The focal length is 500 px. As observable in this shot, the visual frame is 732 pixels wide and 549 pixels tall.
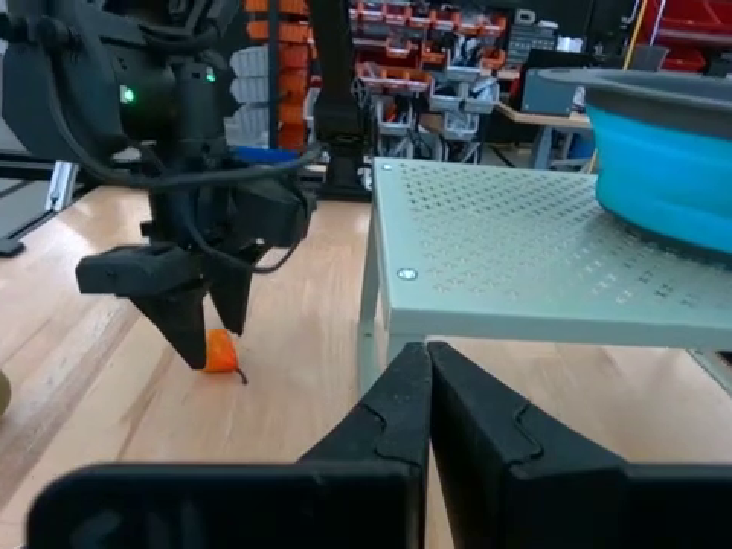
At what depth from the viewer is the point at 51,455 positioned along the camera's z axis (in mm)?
302

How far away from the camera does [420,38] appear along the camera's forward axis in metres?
2.205

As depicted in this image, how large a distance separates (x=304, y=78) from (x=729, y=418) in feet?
8.506

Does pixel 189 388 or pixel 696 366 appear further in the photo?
pixel 696 366

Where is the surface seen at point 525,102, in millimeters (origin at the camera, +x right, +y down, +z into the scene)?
(729, -786, 2236)

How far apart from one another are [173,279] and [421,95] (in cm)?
221.1

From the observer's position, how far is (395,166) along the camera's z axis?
0.376 m

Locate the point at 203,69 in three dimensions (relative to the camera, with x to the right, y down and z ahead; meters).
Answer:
(-0.100, -0.127, 0.305)

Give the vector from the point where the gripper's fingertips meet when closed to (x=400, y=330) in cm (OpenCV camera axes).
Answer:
(0.1, 0.3, 8.8)

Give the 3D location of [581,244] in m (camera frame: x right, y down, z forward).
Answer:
(0.118, -0.016, 0.266)

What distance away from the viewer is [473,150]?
2.425m

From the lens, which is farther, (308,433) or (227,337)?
(227,337)

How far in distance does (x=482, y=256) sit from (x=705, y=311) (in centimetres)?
9.9

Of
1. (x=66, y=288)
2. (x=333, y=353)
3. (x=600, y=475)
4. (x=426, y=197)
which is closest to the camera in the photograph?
(x=600, y=475)

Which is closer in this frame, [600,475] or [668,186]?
[600,475]

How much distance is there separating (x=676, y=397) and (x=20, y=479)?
0.468 metres

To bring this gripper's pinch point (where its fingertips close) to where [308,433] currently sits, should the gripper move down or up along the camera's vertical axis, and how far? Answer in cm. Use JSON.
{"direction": "down", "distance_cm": 8.9}

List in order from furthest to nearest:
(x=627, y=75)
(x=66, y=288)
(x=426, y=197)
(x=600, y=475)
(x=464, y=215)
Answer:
(x=66, y=288) → (x=627, y=75) → (x=426, y=197) → (x=464, y=215) → (x=600, y=475)

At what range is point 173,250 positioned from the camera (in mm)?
287

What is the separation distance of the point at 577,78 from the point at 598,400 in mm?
247

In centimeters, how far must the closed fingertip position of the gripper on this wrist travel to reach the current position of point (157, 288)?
20.4

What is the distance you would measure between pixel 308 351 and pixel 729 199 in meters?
0.306

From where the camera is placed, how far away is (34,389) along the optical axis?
1.150 feet

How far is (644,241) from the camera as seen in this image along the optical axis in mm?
275

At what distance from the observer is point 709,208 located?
23.7cm

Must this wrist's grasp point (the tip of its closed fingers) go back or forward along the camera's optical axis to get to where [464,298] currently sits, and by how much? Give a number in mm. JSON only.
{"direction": "forward", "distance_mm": 96}

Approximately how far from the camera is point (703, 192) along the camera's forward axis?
0.234m
